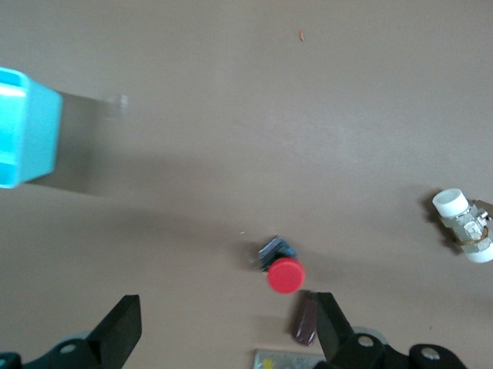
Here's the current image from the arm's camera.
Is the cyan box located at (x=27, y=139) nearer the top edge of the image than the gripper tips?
yes
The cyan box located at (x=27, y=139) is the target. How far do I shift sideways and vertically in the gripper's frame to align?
20.1 centimeters to the left, then 9.8 centimeters up
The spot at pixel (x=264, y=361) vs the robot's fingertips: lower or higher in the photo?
lower
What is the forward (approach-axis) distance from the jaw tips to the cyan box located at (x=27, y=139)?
12.7 centimeters
